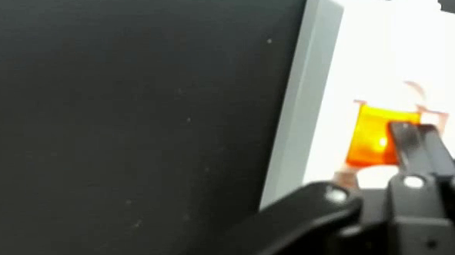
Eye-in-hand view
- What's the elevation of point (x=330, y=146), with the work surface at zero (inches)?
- 1.5 inches
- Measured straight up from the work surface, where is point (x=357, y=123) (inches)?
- 1.5 inches
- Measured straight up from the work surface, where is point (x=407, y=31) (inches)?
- 1.5 inches
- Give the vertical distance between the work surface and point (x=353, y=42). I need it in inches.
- 1.5 inches
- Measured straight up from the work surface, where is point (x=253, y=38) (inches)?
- 0.0 inches
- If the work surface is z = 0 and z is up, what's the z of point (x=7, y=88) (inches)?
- 0.0 inches
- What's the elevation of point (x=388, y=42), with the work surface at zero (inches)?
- 1.5 inches
